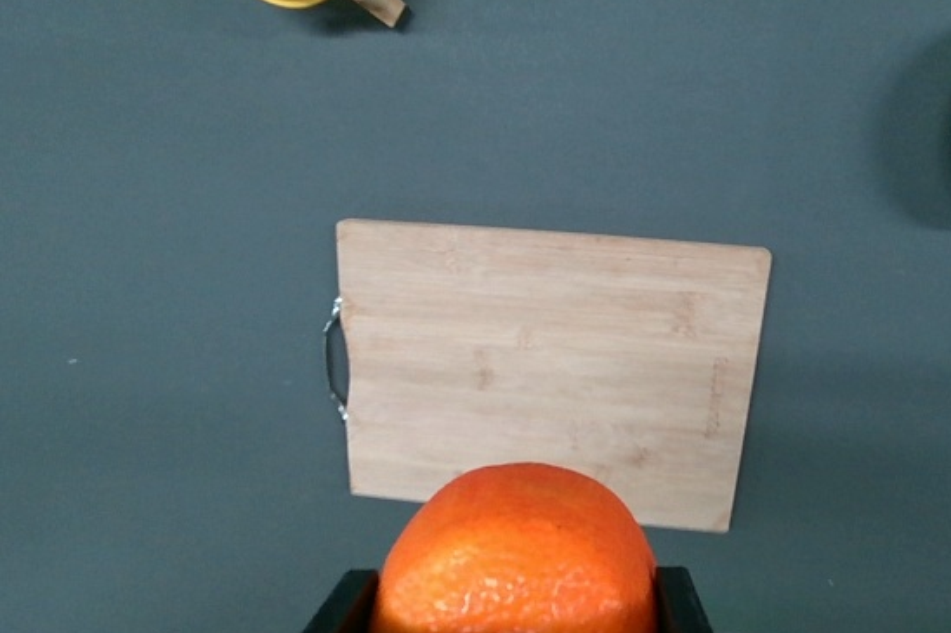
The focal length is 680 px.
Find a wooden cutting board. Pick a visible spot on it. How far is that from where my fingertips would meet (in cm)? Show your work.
Where the fingertips would meet: at (518, 625), depth ≈ 16.4 cm
Wooden cutting board: at (596, 354), depth ≈ 52.7 cm
Forward = object depth − fingertip depth = 52.7 − 16.4 = 36.3 cm
Right of the fingertips ≈ 3.8 cm
Down from the fingertips ≈ -7.5 cm
Distance = √(forward² + right² + down²) = √(36.3² + 3.8² + (-7.5)²) = 37.3 cm
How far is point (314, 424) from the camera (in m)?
0.585
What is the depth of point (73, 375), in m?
0.592
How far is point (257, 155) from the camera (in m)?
0.515
